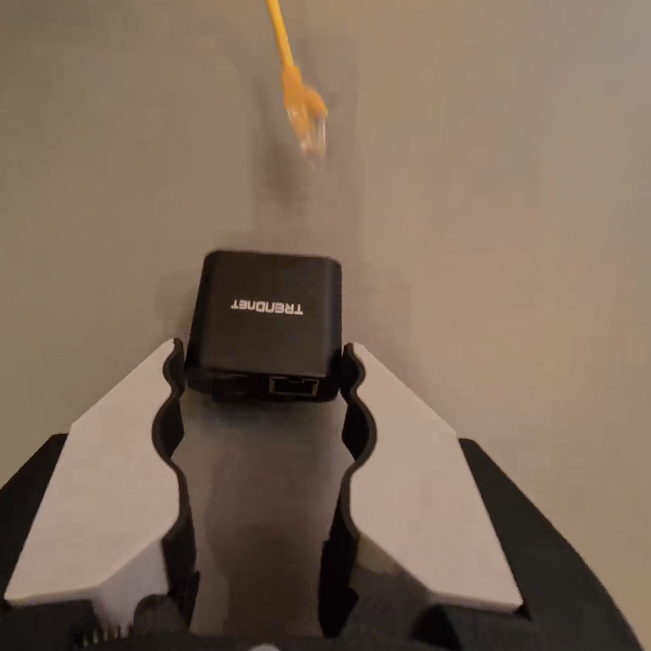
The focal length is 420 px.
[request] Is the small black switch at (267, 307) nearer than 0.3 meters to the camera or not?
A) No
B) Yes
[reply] B) Yes
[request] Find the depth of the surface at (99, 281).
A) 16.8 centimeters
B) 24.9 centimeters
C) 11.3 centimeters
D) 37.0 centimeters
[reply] A) 16.8 centimeters
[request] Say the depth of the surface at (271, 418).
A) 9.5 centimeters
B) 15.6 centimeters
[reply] B) 15.6 centimeters
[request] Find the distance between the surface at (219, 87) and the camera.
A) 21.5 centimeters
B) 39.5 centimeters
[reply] A) 21.5 centimeters
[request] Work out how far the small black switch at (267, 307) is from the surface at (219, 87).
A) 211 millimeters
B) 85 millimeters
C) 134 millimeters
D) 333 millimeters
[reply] C) 134 millimeters
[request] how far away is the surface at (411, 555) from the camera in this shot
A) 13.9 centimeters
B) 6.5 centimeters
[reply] B) 6.5 centimeters
